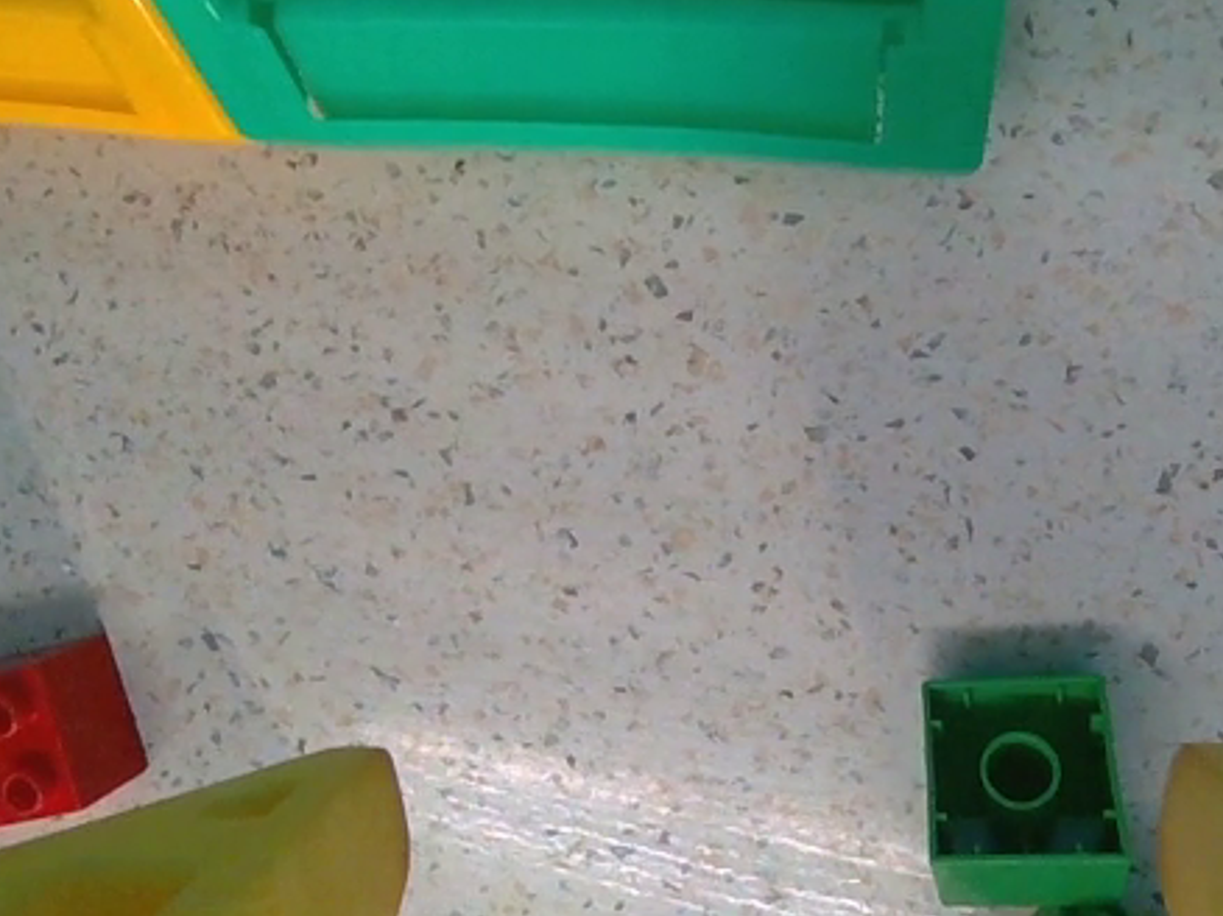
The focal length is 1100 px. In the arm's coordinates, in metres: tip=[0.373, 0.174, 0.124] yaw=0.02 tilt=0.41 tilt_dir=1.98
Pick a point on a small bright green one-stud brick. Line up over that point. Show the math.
Small bright green one-stud brick: at (1023, 777)
Going straight down, the gripper lands at: (872, 533)
Error right in the picture ≈ 0.026 m
Error up in the picture ≈ -0.039 m
Picture right, in the arm's axes = (cos(yaw), sin(yaw)) = (cos(0.02), sin(0.02)) = (1.000, 0.020)
Picture up, in the arm's axes = (-sin(yaw), cos(yaw)) = (-0.020, 1.000)
Move = error right * picture right + error up * picture up = 0.026 * (1.000, 0.020) + (-0.039) * (-0.020, 1.000) = (0.027, -0.038) m
Target = tip + move = (0.373, 0.174) + (0.027, -0.038) = (0.400, 0.136) m
Distance to move = sqrt(0.027^2 + (-0.038)^2) = 0.047 m
Lined up before moving (within 0.02 m)? 0.047 >= 0.02, so no
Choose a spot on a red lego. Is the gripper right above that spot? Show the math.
Red lego: at (18, 741)
Going straight down, the gripper lands at: (872, 533)
Error right in the picture ≈ -0.171 m
Error up in the picture ≈ -0.045 m
Picture right, in the arm's axes = (cos(yaw), sin(yaw)) = (cos(0.02), sin(0.02)) = (1.000, 0.020)
Picture up, in the arm's axes = (-sin(yaw), cos(yaw)) = (-0.020, 1.000)
Move = error right * picture right + error up * picture up = -0.171 * (1.000, 0.020) + (-0.045) * (-0.020, 1.000) = (-0.170, -0.048) m
Target = tip + move = (0.373, 0.174) + (-0.170, -0.048) = (0.203, 0.126) m
Distance to move = sqrt((-0.170)^2 + (-0.048)^2) = 0.177 m
Lined up (within 0.02 m)? 0.177 >= 0.02, so no
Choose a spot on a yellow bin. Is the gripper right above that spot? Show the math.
Yellow bin: at (6, 9)
Going straight down, the gripper lands at: (872, 533)
Error right in the picture ≈ -0.132 m
Error up in the picture ≈ 0.090 m
Picture right, in the arm's axes = (cos(yaw), sin(yaw)) = (cos(0.02), sin(0.02)) = (1.000, 0.020)
Picture up, in the arm's axes = (-sin(yaw), cos(yaw)) = (-0.020, 1.000)
Move = error right * picture right + error up * picture up = -0.132 * (1.000, 0.020) + 0.090 * (-0.020, 1.000) = (-0.134, 0.087) m
Target = tip + move = (0.373, 0.174) + (-0.134, 0.087) = (0.239, 0.261) m
Distance to move = sqrt((-0.134)^2 + 0.087^2) = 0.160 m
Lined up (within 0.02 m)? 0.160 >= 0.02, so no
